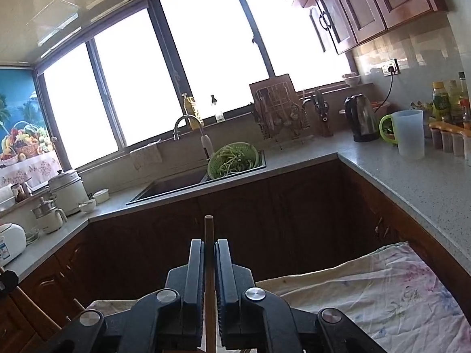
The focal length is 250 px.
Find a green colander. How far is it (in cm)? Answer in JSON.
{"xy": [229, 159], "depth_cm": 140.8}
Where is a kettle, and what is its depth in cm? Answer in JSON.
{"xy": [359, 111], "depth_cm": 98.1}
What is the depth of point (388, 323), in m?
0.263
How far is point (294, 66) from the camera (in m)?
1.577
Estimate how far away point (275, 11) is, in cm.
147.8
